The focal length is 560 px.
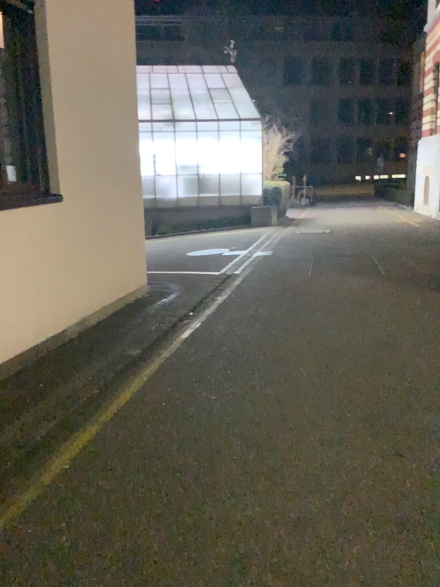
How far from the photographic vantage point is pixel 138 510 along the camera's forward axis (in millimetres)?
2626

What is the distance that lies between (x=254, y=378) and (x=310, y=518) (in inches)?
70.8

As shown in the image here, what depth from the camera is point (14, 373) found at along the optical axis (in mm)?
4328

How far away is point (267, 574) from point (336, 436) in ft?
3.99

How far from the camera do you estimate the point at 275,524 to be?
2467 millimetres

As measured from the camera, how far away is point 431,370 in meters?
4.23

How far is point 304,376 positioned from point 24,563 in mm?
2472

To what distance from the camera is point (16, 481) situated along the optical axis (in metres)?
2.93

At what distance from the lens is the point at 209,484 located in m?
2.82

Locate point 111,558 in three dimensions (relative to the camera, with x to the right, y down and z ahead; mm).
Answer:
(-439, 1075, 2304)

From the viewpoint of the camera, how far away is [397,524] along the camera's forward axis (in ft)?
7.93

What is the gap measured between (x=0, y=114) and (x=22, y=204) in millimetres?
771

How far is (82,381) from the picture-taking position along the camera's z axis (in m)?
4.26

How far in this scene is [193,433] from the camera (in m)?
3.37

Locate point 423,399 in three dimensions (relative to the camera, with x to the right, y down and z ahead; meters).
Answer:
(1.34, 0.70, 3.70)

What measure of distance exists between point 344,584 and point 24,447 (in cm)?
200

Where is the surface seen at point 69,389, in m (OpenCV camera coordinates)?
(-1.10, 0.70, 4.11)

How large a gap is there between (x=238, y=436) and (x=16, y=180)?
9.62 feet
